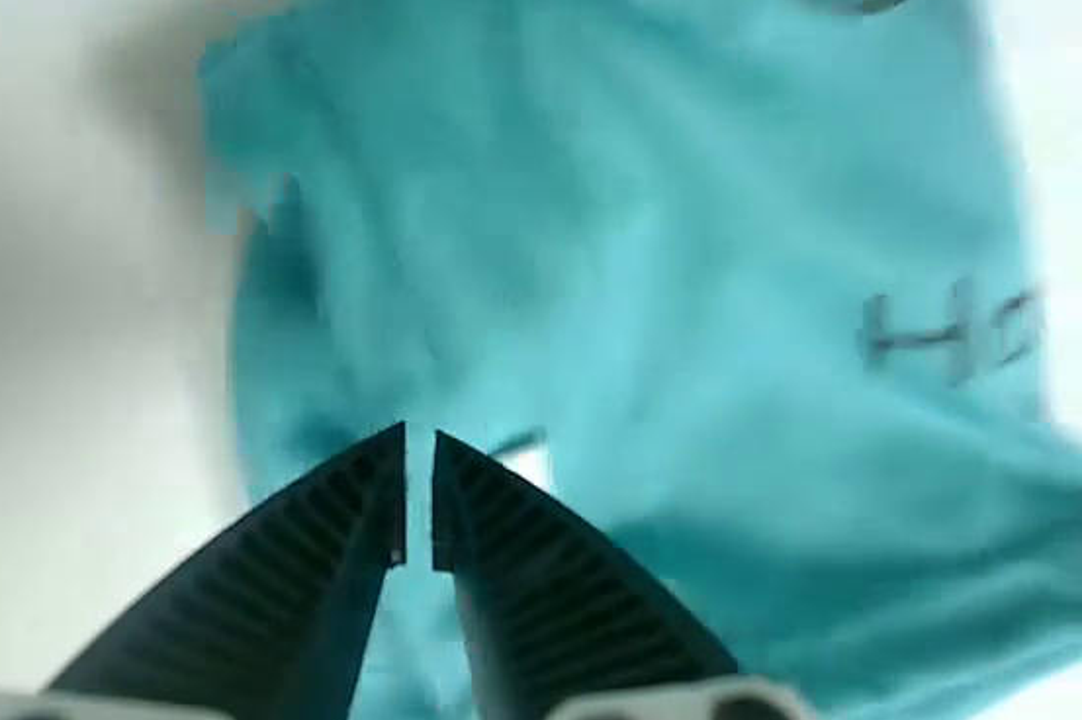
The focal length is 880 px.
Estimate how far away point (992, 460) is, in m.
0.18
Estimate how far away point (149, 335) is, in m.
0.15
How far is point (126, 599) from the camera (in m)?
0.16
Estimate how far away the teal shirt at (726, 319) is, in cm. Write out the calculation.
Physical size ≈ 15.7 cm
Edge pixels: (234, 405), (1032, 266)
Size in pixels = √((1032 − 234)² + (405 − 266)²) = 810 px
Depth = focal length × physical size ÷ size in pixels = 880 × 15.7 ÷ 810 = 17.1 cm
